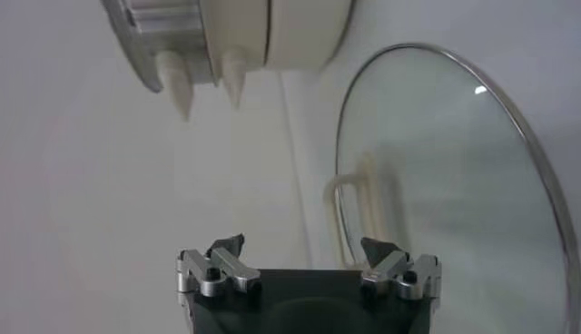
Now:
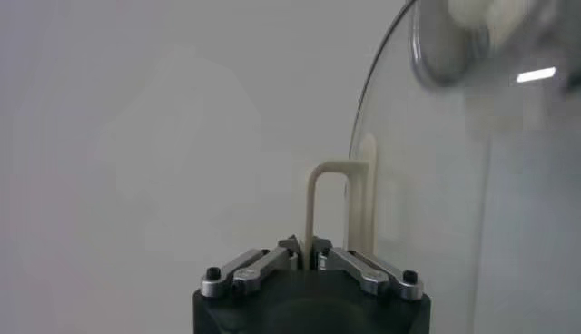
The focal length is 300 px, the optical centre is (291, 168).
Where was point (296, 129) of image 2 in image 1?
[121, 147]
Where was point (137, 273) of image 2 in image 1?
out of view
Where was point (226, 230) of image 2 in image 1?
[75, 256]
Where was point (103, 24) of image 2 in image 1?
out of view
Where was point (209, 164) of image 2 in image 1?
[40, 199]
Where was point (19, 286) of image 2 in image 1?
out of view
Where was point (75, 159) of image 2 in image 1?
out of view
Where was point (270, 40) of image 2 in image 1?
[75, 74]
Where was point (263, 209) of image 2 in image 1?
[108, 226]
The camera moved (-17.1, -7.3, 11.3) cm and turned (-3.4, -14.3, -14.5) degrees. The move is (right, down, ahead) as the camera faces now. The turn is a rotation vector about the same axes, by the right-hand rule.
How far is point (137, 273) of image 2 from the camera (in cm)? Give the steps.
In image 1: out of view, so can't triangulate
Depth by eye ≈ 58.5 cm
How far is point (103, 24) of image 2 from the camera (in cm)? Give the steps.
In image 1: out of view, so can't triangulate
Depth by eye ≈ 55.6 cm
